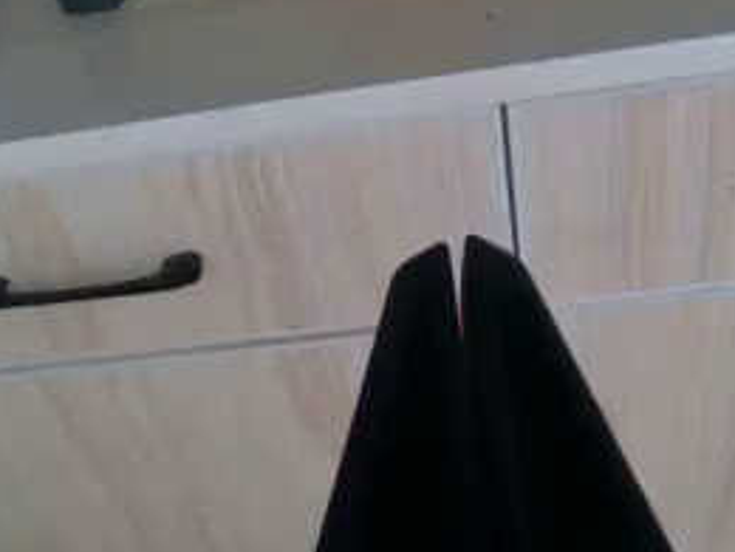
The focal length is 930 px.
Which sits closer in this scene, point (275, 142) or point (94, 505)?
point (275, 142)

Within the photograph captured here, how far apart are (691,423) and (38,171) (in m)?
0.411

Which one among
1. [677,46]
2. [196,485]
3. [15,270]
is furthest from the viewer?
[196,485]

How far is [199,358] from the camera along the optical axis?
52.6cm

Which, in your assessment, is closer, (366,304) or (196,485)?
(366,304)

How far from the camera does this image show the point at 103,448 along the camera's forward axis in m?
0.587

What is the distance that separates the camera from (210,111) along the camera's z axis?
440mm

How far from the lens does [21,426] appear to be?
1.878ft

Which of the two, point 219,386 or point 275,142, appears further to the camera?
point 219,386

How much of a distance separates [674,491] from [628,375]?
5.33 inches

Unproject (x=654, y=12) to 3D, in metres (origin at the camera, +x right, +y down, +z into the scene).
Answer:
(0.133, -0.121, 0.429)

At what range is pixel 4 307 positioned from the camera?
48.7 centimetres

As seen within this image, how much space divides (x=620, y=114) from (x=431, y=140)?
0.087 metres

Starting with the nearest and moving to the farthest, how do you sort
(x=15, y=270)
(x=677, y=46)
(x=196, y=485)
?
(x=677, y=46) → (x=15, y=270) → (x=196, y=485)

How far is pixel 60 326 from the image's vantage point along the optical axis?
1.664 feet

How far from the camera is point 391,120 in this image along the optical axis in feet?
1.381

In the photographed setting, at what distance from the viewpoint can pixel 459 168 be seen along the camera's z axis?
440mm

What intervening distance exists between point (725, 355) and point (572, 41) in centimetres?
22.5

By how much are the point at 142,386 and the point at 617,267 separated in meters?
0.277

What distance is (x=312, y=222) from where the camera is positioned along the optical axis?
1.504ft

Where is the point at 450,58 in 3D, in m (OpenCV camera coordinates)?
(0.039, -0.099, 0.428)

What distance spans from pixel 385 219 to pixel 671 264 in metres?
0.156

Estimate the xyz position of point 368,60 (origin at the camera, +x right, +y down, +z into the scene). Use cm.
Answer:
(0.1, -10.0, 43.9)
